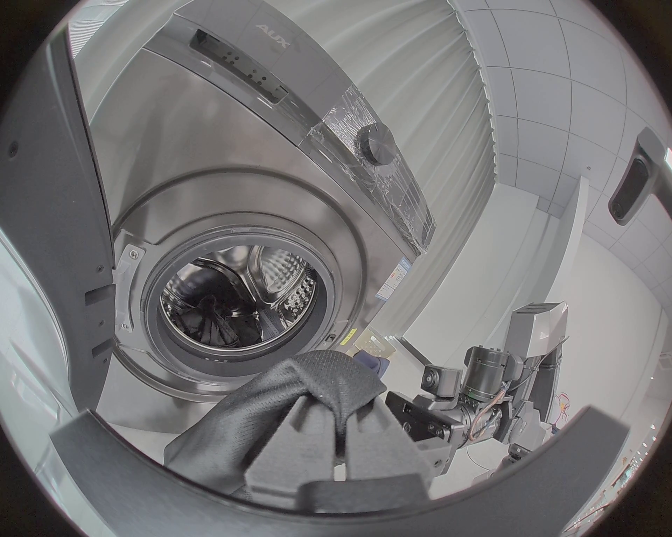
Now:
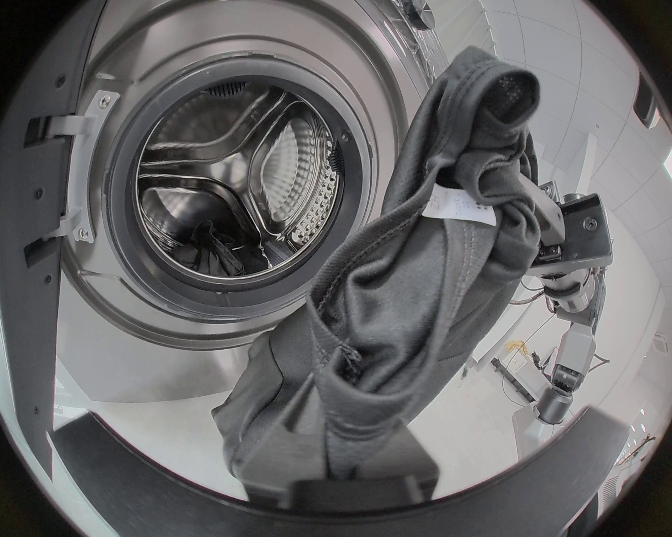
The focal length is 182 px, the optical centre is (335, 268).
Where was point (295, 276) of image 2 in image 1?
[276, 354]
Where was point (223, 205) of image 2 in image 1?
[226, 279]
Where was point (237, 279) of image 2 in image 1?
[231, 351]
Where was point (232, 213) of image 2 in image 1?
[233, 286]
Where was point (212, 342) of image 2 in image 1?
[205, 396]
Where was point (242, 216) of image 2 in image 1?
[241, 288]
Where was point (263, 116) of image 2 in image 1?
hidden
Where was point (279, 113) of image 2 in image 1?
hidden
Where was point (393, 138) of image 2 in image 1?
[354, 261]
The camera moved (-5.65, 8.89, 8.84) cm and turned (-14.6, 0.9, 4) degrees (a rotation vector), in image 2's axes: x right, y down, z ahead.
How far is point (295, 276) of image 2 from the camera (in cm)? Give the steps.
Same point in image 1: (276, 354)
Lens distortion: too large to triangulate
Depth by eye ≈ 32.9 cm
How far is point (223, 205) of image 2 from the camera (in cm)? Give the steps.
Same point in image 1: (226, 279)
Lens distortion: too large to triangulate
Depth by eye ≈ 39.7 cm
